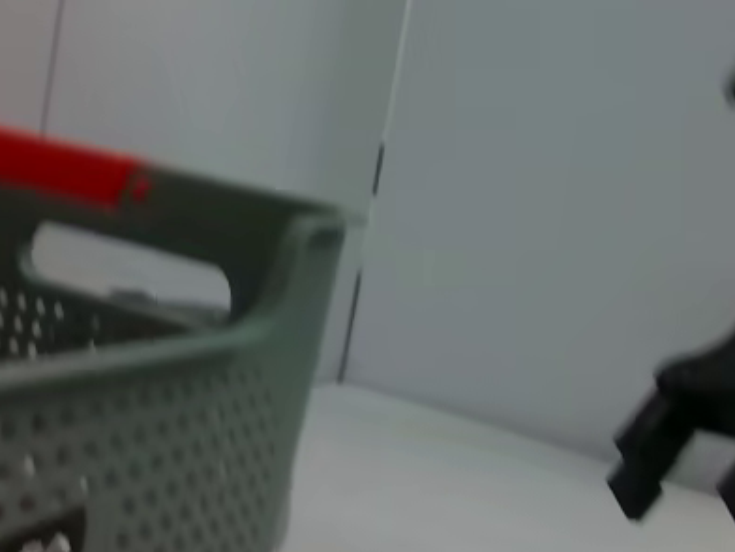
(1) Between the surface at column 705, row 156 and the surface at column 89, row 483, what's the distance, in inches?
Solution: roughly 25.6 inches
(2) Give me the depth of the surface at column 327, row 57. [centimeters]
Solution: The surface at column 327, row 57 sits about 83.9 centimeters away.
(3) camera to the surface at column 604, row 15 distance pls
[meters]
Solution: About 0.871 meters from the camera.
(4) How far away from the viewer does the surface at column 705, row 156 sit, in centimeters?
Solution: I'd say 85.1 centimeters.
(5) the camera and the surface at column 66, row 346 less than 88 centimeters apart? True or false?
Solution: true
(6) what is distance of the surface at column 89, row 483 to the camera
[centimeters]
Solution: About 30.7 centimeters from the camera.
